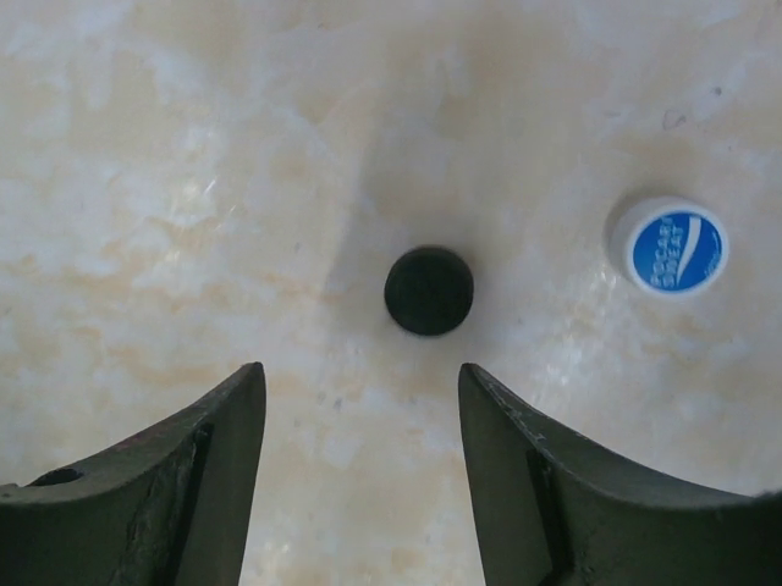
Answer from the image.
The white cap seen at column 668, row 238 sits 9.8 cm from the gripper's fingertips.
